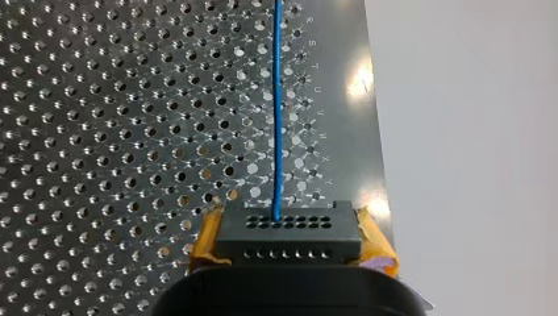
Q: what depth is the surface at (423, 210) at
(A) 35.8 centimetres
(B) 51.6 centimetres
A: (A) 35.8 centimetres
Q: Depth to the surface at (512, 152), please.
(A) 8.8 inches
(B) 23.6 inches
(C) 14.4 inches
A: (C) 14.4 inches
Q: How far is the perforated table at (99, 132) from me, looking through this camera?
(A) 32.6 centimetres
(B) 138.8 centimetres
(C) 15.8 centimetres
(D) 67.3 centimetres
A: (A) 32.6 centimetres
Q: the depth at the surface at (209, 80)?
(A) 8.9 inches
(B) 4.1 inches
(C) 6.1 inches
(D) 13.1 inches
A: (D) 13.1 inches
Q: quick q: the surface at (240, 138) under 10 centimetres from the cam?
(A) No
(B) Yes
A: (A) No
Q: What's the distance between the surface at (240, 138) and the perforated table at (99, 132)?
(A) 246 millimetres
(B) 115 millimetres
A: (B) 115 millimetres
